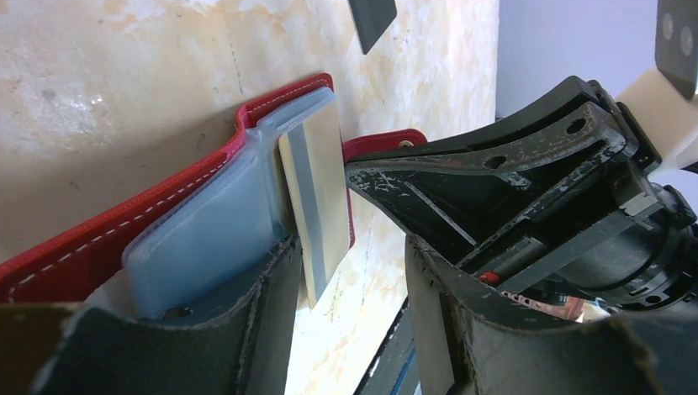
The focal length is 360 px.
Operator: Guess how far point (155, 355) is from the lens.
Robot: 0.045 m.
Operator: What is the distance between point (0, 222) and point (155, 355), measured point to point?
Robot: 0.070 m.
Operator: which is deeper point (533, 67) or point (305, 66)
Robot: Point (533, 67).
